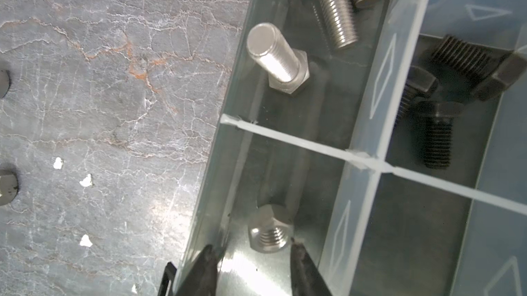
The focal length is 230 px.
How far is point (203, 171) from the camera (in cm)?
15.5
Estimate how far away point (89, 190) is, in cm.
17.3
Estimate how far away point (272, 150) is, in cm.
14.4
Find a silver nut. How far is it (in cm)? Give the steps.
Location: (270, 225)
Edge pixels: (248, 228), (293, 228)
Apparent span = 293 - 248 = 45 px
Physical span: about 2.6 cm
Depth = focal length * physical span / apparent span = 230 * 2.6 / 45 = 13.3 cm
